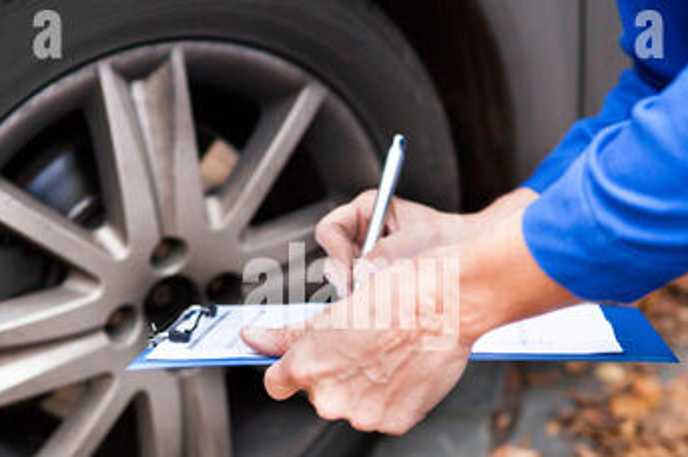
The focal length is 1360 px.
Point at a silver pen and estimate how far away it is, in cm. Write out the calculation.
Position in the image: (386, 193)
Edges: (366, 255), (402, 137)
Span in pixels = sqrt((402 - 366)**2 + (255 - 137)**2) = 123 px
Physical span ~ 7.5 cm
Distance from the camera = focal length * physical span / span in pixels = 1360 * 7.5 / 123 = 82.9 cm
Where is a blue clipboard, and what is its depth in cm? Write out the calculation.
Position in the image: (614, 313)
Edges: (129, 365), (662, 341)
Span in pixels = sqrt((662 - 129)**2 + (365 - 341)**2) = 534 px
Physical span ~ 30.8 cm
Distance from the camera = focal length * physical span / span in pixels = 1360 * 30.8 / 534 = 78.4 cm
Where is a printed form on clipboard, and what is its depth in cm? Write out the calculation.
Position in the image: (490, 347)
Edges: (129, 367), (614, 331)
Span in pixels = sqrt((614 - 129)**2 + (367 - 331)**2) = 486 px
Physical span ~ 28.5 cm
Distance from the camera = focal length * physical span / span in pixels = 1360 * 28.5 / 486 = 79.8 cm
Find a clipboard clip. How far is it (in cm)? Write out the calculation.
Position in the image: (181, 325)
Edges: (147, 345), (215, 305)
Span in pixels = sqrt((215 - 147)**2 + (345 - 305)**2) = 79 px
Physical span ~ 4.7 cm
Distance from the camera = focal length * physical span / span in pixels = 1360 * 4.7 / 79 = 80.9 cm
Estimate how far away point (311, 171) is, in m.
1.122
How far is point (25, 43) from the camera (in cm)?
90.7
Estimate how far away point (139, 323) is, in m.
1.021
